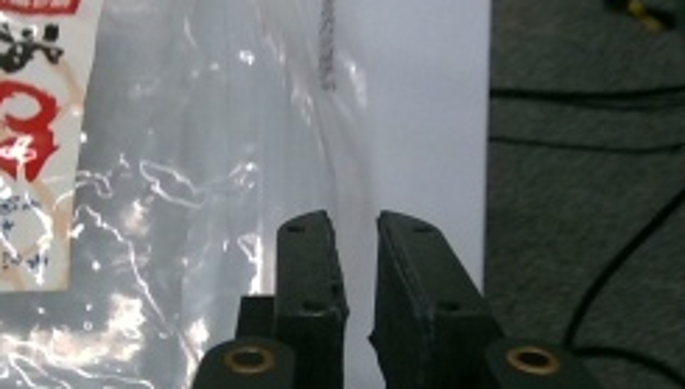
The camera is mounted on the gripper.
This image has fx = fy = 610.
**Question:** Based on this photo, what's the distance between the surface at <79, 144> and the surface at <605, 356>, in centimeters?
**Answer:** Approximately 86cm.

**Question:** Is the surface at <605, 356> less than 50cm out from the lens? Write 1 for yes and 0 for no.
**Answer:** 0

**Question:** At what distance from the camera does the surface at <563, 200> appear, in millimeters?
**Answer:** Approximately 966mm.

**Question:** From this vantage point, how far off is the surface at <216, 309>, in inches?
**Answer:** Approximately 6in.

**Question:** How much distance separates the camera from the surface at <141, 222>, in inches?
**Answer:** Approximately 6in.

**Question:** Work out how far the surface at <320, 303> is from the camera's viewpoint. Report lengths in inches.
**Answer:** Approximately 3in.

